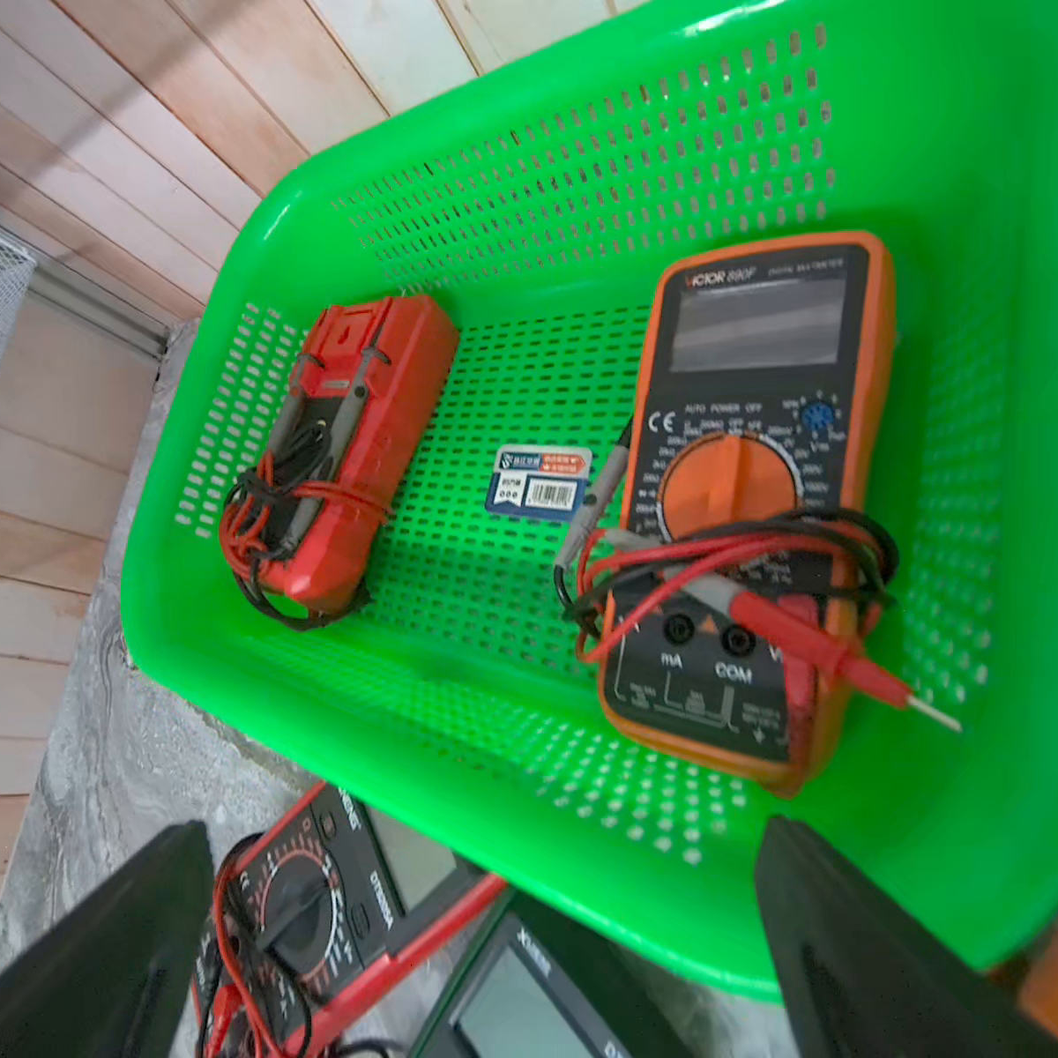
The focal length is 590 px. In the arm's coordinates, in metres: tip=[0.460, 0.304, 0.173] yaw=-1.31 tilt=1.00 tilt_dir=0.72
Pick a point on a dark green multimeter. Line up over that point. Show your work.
Dark green multimeter: pixel (543, 989)
Spot straight below the gripper: (647, 835)
Gap right in the picture: about -0.066 m
Gap up in the picture: about -0.052 m
Picture right, in the arm's axes = (cos(yaw), sin(yaw)) = (cos(-1.31), sin(-1.31)) = (0.258, -0.966)
Picture up, in the arm's axes = (-sin(yaw), cos(yaw)) = (0.966, 0.258)
Move = gap right * picture right + gap up * picture up = -0.066 * (0.258, -0.966) + (-0.052) * (0.966, 0.258) = (-0.067, 0.050) m
New position = tip + move = (0.460, 0.304) + (-0.067, 0.050) = (0.393, 0.354) m
Distance to move = sqrt((-0.067)^2 + 0.050^2) = 0.084 m
Lined up before moving (within 0.02 m)? 0.084 >= 0.02, so no
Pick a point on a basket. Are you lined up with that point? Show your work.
Basket: pixel (949, 126)
Spot straight below the gripper: (647, 835)
Gap right in the picture: about 0.104 m
Gap up in the picture: about 0.180 m
Picture right, in the arm's axes = (cos(yaw), sin(yaw)) = (cos(-1.31), sin(-1.31)) = (0.258, -0.966)
Picture up, in the arm's axes = (-sin(yaw), cos(yaw)) = (0.966, 0.258)
Move = gap right * picture right + gap up * picture up = 0.104 * (0.258, -0.966) + 0.180 * (0.966, 0.258) = (0.201, -0.054) m
New position = tip + move = (0.460, 0.304) + (0.201, -0.054) = (0.661, 0.250) m
Distance to move = sqrt(0.201^2 + (-0.054)^2) = 0.208 m
Lined up (within 0.02 m)? 0.208 >= 0.02, so no
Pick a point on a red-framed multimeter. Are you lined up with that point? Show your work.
Red-framed multimeter: pixel (343, 897)
Spot straight below the gripper: (647, 835)
Gap right in the picture: about -0.161 m
Gap up in the picture: about -0.033 m
Picture right, in the arm's axes = (cos(yaw), sin(yaw)) = (cos(-1.31), sin(-1.31)) = (0.258, -0.966)
Picture up, in the arm's axes = (-sin(yaw), cos(yaw)) = (0.966, 0.258)
Move = gap right * picture right + gap up * picture up = -0.161 * (0.258, -0.966) + (-0.033) * (0.966, 0.258) = (-0.073, 0.147) m
New position = tip + move = (0.460, 0.304) + (-0.073, 0.147) = (0.387, 0.451) m
Distance to move = sqrt((-0.073)^2 + 0.147^2) = 0.164 m
Lined up (within 0.02 m)? 0.164 >= 0.02, so no
